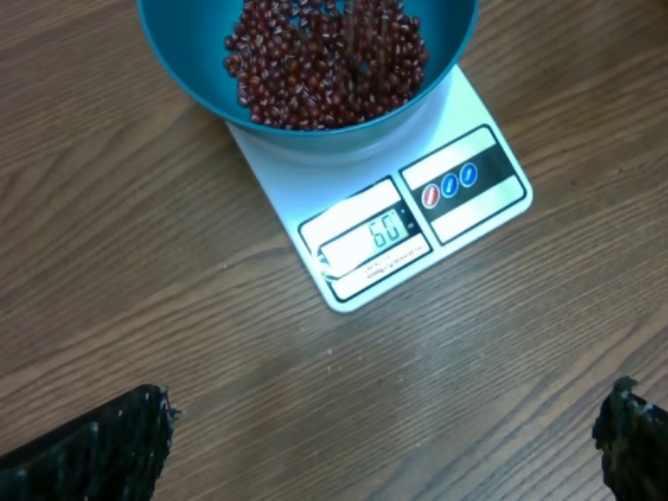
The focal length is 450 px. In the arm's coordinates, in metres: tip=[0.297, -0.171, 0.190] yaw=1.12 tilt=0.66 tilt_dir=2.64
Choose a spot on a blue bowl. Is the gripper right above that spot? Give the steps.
Blue bowl: at (187, 25)
Going straight down, the gripper lands at: (376, 365)
Offset right in the image ≈ -0.109 m
Offset up in the image ≈ 0.184 m
Image right, in the arm's axes = (cos(yaw), sin(yaw)) = (cos(1.12), sin(1.12)) = (0.436, 0.900)
Image up, in the arm's axes = (-sin(yaw), cos(yaw)) = (-0.900, 0.436)
Move = offset right * image right + offset up * image up = -0.109 * (0.436, 0.900) + 0.184 * (-0.900, 0.436) = (-0.213, -0.018) m
Target = tip + move = (0.297, -0.171) + (-0.213, -0.018) = (0.084, -0.189) m
Distance to move = sqrt((-0.213)^2 + (-0.018)^2) = 0.214 m
Lined up (within 0.02 m)? 0.214 >= 0.02, so no
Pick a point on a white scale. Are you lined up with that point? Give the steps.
White scale: at (382, 206)
Going straight down, the gripper lands at: (376, 365)
Offset right in the image ≈ 0.001 m
Offset up in the image ≈ 0.099 m
Image right, in the arm's axes = (cos(yaw), sin(yaw)) = (cos(1.12), sin(1.12)) = (0.436, 0.900)
Image up, in the arm's axes = (-sin(yaw), cos(yaw)) = (-0.900, 0.436)
Move = offset right * image right + offset up * image up = 0.001 * (0.436, 0.900) + 0.099 * (-0.900, 0.436) = (-0.089, 0.044) m
Target = tip + move = (0.297, -0.171) + (-0.089, 0.044) = (0.208, -0.127) m
Distance to move = sqrt((-0.089)^2 + 0.044^2) = 0.099 m
Lined up (within 0.02 m)? 0.099 >= 0.02, so no
